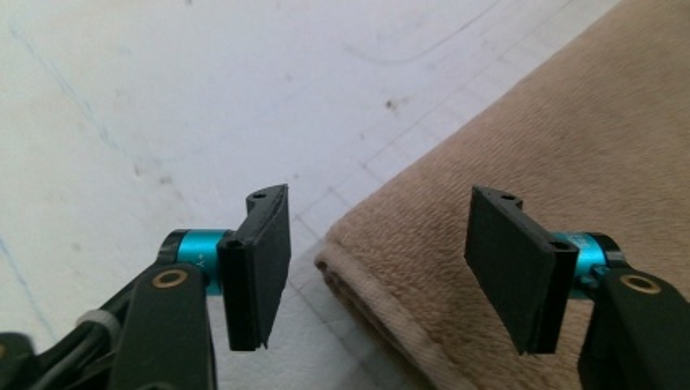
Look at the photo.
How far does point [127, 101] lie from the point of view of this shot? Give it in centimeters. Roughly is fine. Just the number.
18
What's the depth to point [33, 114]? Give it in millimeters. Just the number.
171
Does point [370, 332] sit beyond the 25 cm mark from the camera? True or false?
False.
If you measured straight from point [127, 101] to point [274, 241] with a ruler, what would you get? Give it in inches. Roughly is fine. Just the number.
6
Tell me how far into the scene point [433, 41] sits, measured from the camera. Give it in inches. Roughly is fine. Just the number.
9
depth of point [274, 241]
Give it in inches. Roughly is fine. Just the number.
3
